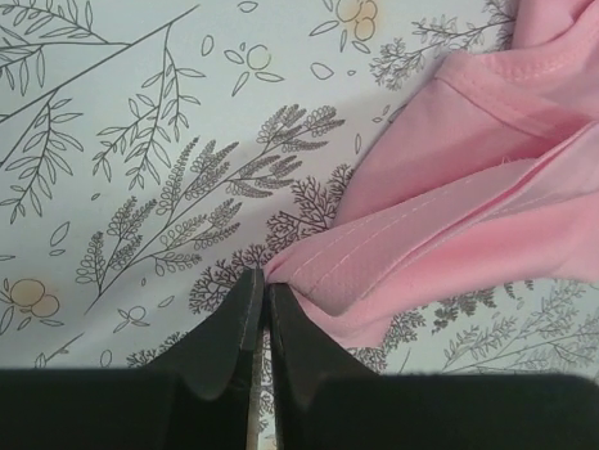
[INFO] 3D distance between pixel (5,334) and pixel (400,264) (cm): 13
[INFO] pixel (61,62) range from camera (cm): 14
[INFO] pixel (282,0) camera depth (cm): 16
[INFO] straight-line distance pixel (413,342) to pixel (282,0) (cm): 16
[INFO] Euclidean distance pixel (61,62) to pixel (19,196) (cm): 4
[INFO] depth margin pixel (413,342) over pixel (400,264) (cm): 9
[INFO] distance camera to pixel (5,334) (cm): 16
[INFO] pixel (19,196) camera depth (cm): 15
